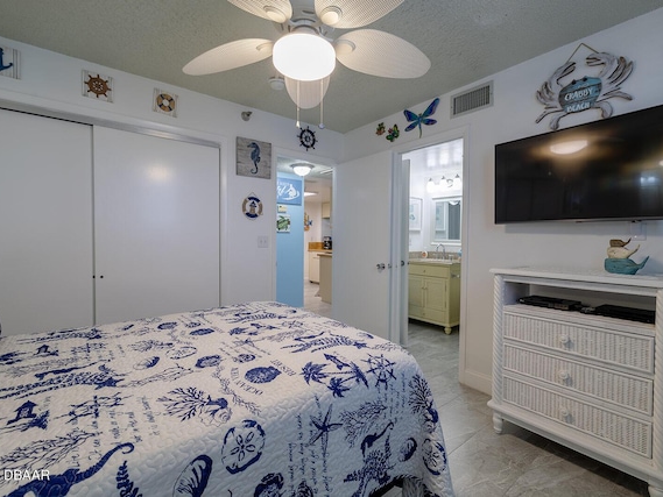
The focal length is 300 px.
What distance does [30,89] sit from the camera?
2.01 metres

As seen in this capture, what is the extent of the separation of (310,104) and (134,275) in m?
1.91

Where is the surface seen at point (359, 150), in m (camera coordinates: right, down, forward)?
(0.32, -1.14, 3.53)

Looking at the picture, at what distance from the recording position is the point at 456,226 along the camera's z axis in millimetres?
4687

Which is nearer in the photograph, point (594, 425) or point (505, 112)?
point (594, 425)

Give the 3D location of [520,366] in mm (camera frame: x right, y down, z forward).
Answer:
(1132, 705, 1834)

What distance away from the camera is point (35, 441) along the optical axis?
676 mm

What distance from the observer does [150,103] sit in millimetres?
2454

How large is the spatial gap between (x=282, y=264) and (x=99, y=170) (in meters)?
2.94

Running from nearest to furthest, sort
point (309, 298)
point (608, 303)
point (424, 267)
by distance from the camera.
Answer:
1. point (608, 303)
2. point (424, 267)
3. point (309, 298)

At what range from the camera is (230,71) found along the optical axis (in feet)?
7.54

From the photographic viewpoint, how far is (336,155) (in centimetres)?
370

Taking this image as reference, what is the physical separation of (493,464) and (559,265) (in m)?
1.29

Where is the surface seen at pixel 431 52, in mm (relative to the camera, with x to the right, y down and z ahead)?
(673, -1316, 2051)

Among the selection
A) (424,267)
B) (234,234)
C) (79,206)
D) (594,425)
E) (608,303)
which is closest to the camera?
(594,425)

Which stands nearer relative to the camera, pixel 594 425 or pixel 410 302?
pixel 594 425

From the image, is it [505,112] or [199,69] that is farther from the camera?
[505,112]

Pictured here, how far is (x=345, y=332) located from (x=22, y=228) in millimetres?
2280

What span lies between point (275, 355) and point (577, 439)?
65.1 inches

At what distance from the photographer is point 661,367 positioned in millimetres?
1364

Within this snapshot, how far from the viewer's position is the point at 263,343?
1.33m

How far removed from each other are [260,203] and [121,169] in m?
1.16

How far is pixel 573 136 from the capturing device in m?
1.85
